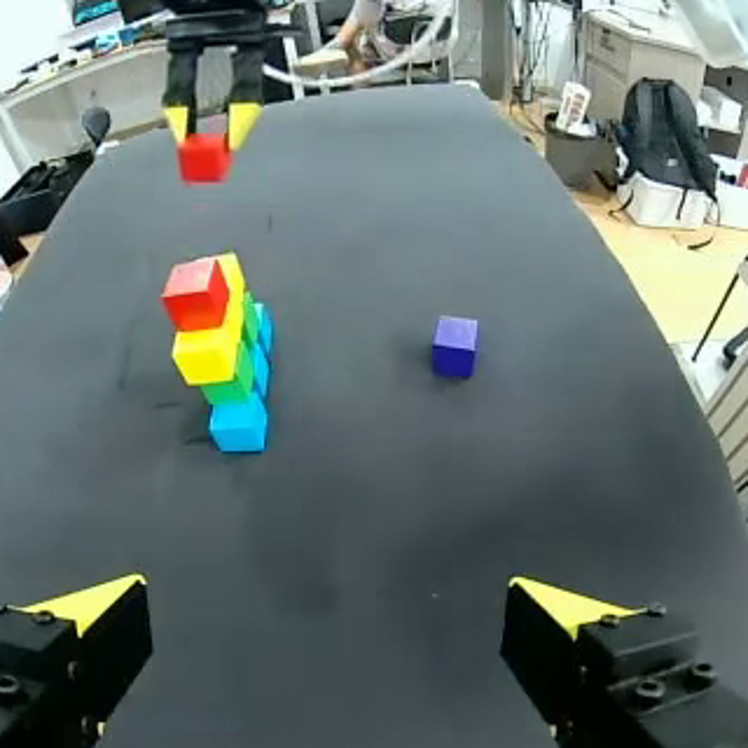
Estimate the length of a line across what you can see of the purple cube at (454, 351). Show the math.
True size ≈ 4.4 cm
Edge pixels: (454, 319), (454, 379)
Apparent size = 379 - 319 = 60 px
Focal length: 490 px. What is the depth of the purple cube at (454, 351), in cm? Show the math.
Distance = focal length · true size / apparent size = 490 · 4.4 / 60 = 35.9 cm
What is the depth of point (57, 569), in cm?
30.4
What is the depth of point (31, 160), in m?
2.417
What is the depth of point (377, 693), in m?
0.237
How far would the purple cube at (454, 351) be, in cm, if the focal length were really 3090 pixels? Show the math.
Distance = focal length · true size / apparent size = 3090 · 4.4 / 60 = 226.6 cm
